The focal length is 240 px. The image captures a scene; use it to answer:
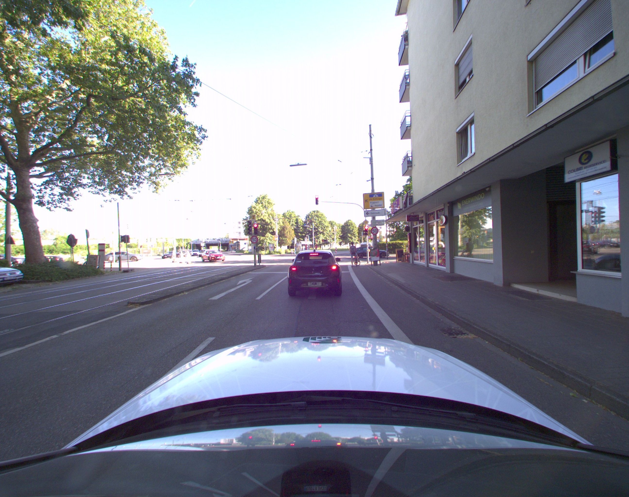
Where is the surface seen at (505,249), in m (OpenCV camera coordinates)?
(5.58, 0.07, 7.03)

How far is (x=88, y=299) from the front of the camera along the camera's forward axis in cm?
746

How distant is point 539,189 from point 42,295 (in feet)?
54.8

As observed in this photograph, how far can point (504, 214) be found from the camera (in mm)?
7017

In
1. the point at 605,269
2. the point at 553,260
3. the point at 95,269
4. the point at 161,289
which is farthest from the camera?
the point at 95,269

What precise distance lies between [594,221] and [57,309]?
1252 cm

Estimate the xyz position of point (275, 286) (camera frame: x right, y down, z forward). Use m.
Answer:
(-1.71, 1.52, 9.29)

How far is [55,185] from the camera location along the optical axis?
16.9 meters

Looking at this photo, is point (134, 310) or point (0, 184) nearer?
point (134, 310)

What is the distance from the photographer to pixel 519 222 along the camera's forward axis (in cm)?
700

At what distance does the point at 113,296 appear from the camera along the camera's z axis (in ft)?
25.3

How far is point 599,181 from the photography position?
4.89 m

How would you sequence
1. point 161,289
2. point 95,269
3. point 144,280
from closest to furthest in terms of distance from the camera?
1. point 161,289
2. point 144,280
3. point 95,269

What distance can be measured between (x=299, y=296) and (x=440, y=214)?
28.4 feet

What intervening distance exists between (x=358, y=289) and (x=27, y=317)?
8606 mm

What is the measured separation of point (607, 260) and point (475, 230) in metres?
5.36

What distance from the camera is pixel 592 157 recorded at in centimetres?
443

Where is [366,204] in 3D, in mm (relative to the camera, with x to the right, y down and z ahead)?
(3567, -3162, 17580)

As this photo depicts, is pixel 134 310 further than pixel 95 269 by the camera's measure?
No

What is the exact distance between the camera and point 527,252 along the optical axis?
6965 millimetres

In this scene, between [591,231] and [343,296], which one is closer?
[591,231]

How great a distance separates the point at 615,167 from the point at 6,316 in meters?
13.1

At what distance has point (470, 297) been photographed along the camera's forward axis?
19.6ft
